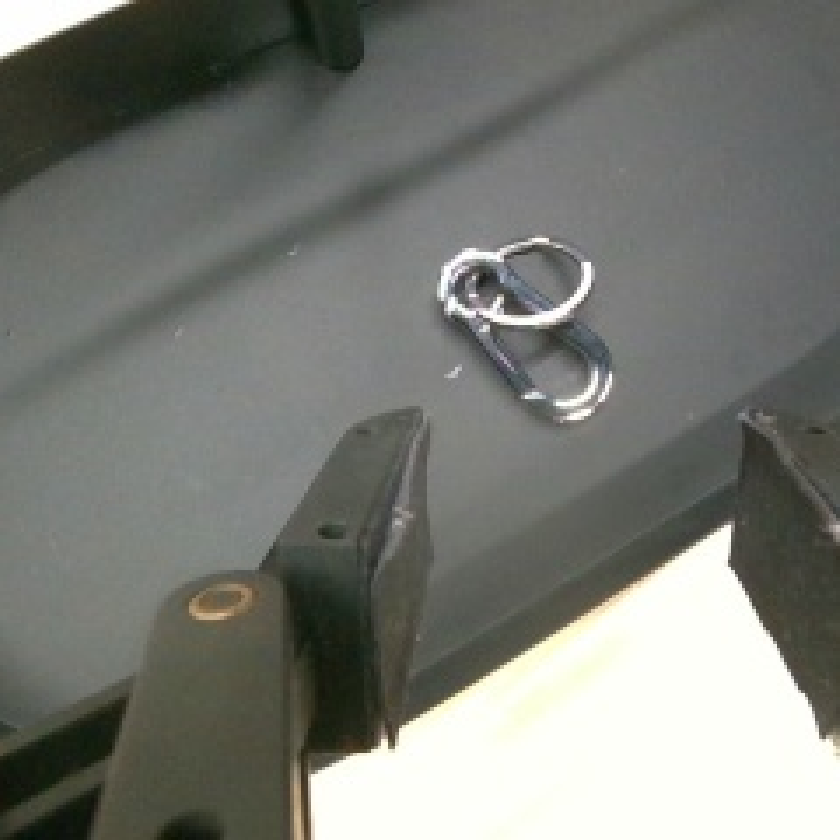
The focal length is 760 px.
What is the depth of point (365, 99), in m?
0.188
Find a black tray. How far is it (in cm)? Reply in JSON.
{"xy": [106, 267], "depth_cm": 17.5}
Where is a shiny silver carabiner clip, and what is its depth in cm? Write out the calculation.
Location: (477, 271)
Opposite edges: (508, 245), (542, 413)
Size in pixels = √((542 − 508)² + (413 − 245)²) = 171 px
Real size ≈ 4.2 cm
Depth = focal length × real size ÷ size in pixels = 760 × 4.2 ÷ 171 = 18.7 cm
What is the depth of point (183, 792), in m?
0.050
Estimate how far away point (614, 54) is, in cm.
19.9
